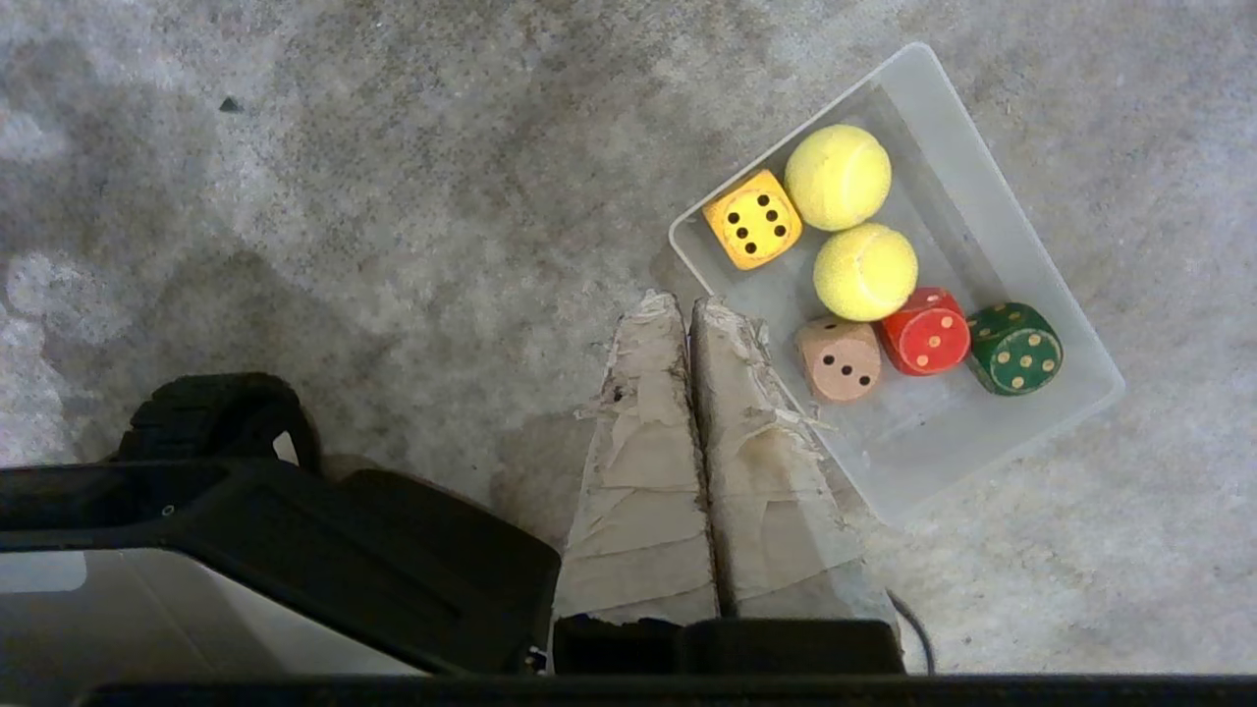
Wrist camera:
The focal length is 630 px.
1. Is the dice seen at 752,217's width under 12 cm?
Yes.
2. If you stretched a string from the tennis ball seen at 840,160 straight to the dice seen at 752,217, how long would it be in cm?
Approximately 6 cm.
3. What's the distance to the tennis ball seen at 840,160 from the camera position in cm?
Approximately 37 cm.
